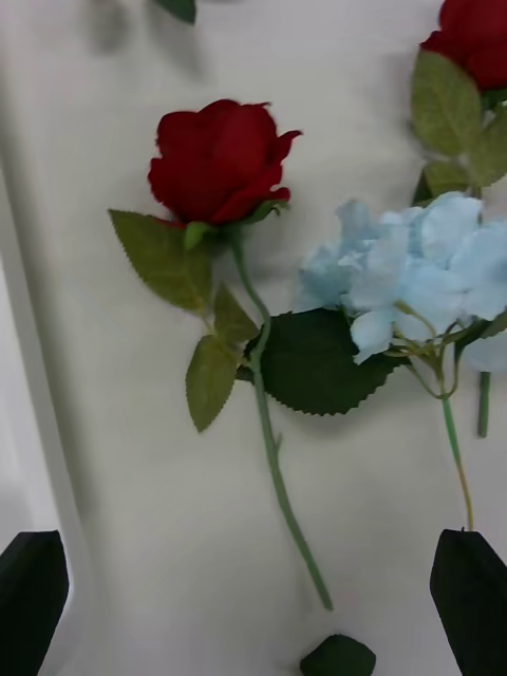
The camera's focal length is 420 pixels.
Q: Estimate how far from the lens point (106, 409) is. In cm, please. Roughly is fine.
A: Estimated at 25cm.
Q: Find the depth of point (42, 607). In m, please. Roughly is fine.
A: 0.09m or so.
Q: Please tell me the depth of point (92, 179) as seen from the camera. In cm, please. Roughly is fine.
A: Roughly 26cm.
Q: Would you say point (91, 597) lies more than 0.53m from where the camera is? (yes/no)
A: no
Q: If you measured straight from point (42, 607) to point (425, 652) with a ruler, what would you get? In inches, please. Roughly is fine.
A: 12in or so.
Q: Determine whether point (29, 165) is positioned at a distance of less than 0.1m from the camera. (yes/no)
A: no
